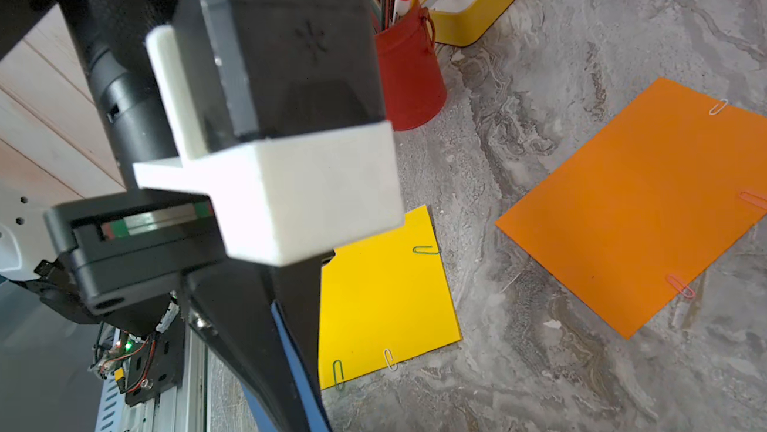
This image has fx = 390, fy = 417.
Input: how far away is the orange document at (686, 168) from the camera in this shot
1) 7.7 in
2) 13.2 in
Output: 2)
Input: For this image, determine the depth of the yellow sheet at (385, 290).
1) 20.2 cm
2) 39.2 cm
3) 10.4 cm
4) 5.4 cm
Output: 2)
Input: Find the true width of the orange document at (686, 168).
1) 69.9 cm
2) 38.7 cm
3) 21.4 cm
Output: 3)
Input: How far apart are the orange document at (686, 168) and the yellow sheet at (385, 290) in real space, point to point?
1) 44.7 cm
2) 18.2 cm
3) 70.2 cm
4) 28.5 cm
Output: 4)
